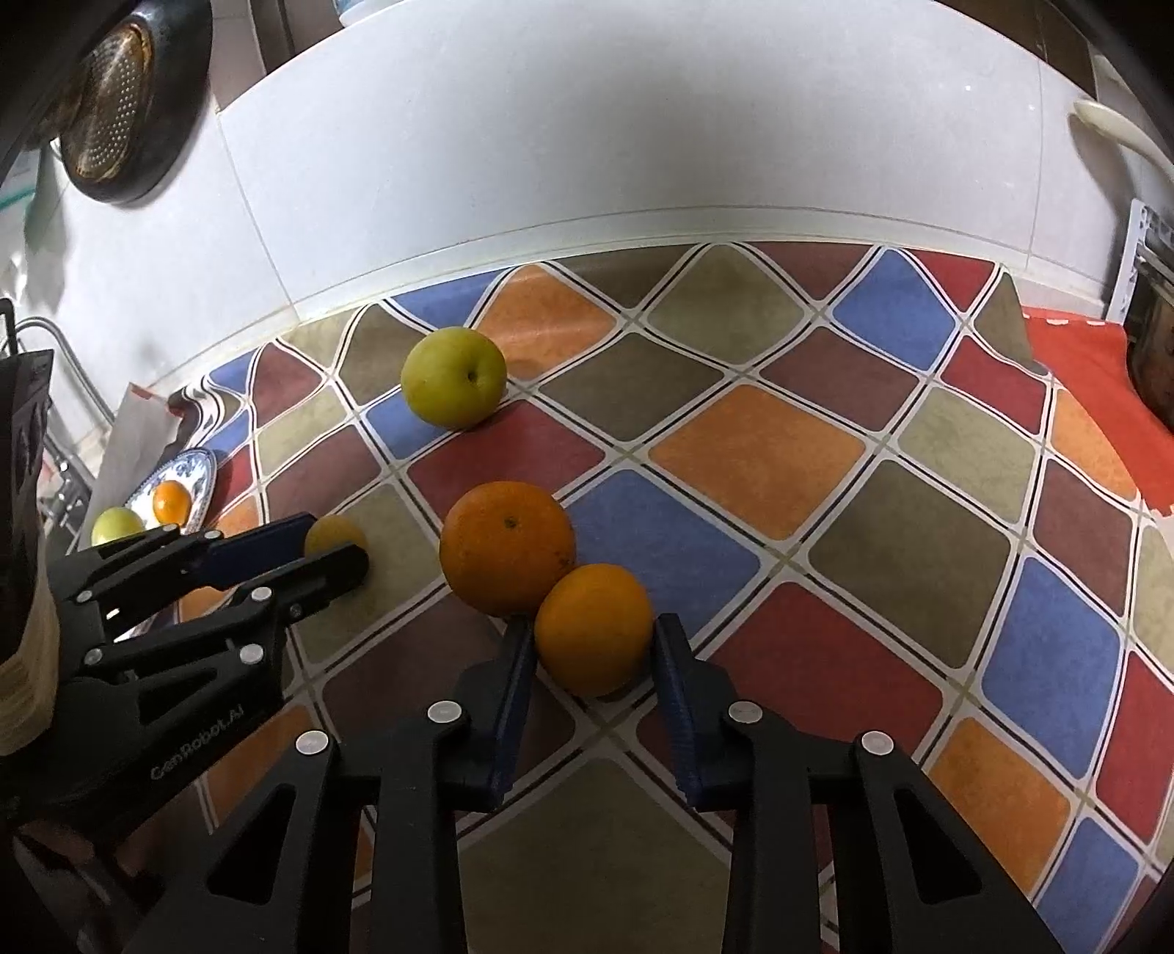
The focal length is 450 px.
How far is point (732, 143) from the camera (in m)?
0.187
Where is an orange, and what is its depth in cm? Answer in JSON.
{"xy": [593, 627], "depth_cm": 10.6}
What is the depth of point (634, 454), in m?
0.179
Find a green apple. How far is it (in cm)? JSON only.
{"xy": [454, 372], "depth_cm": 18.1}
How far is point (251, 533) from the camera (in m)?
0.134
